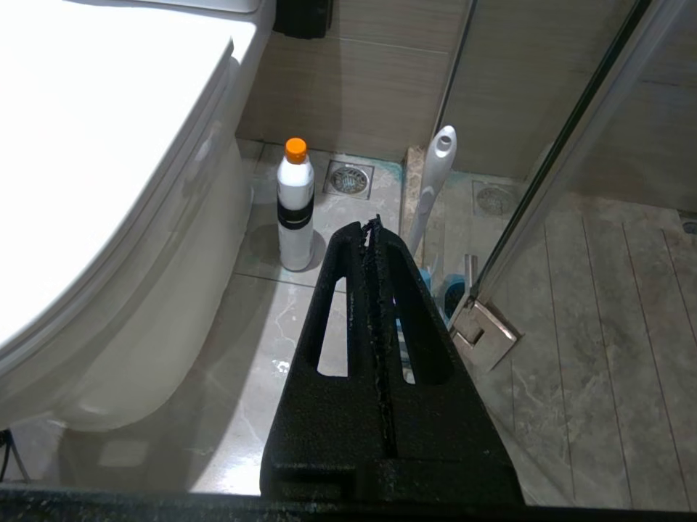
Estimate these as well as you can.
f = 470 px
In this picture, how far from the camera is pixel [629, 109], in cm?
30.7cm
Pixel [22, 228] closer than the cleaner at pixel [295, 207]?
yes
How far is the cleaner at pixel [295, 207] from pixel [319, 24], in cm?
33.0cm
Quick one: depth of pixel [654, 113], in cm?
30.8cm
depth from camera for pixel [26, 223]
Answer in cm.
35.8cm
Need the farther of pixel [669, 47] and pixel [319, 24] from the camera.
pixel [319, 24]
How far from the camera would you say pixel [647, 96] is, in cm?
30.0cm
